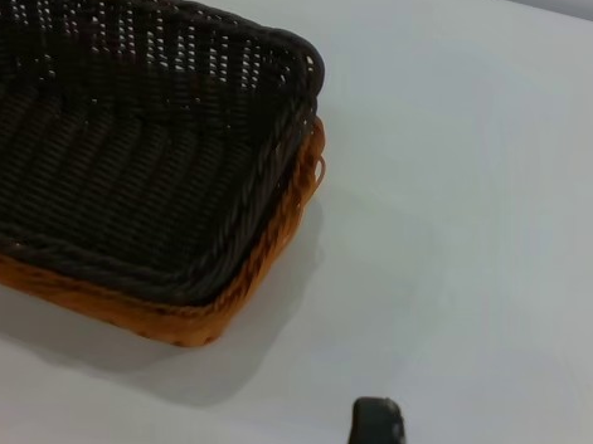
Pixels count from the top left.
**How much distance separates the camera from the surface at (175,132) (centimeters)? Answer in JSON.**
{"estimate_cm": 59.7}

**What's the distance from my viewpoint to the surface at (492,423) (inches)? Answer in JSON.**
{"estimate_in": 19.2}

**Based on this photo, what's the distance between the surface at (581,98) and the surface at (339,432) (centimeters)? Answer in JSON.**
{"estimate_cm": 36.8}

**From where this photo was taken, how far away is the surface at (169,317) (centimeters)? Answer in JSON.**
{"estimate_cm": 43.4}

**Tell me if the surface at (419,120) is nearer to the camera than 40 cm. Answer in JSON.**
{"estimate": false}

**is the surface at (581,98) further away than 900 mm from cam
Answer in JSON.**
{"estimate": false}

